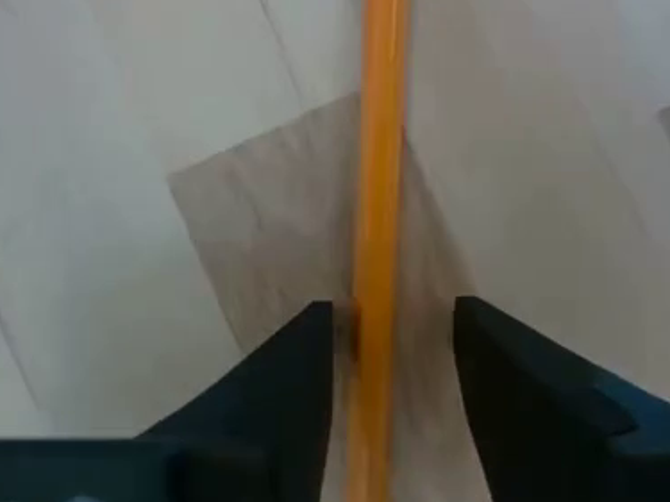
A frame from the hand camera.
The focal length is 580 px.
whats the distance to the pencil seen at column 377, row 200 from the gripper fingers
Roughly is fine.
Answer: ~1 inch.
